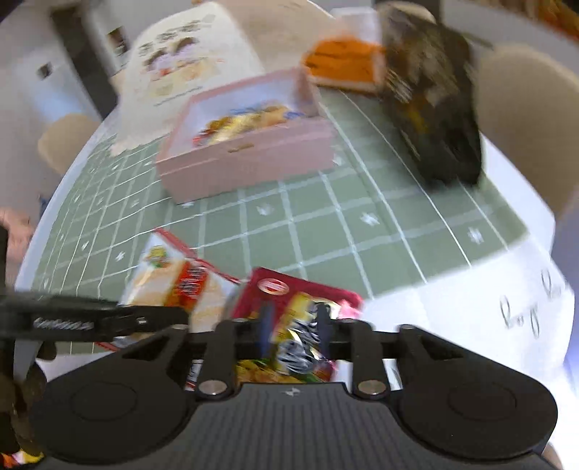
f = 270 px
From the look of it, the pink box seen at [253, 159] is 27 cm from the camera.
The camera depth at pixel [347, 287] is 21 cm.
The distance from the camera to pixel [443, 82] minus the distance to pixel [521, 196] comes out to -3 cm.
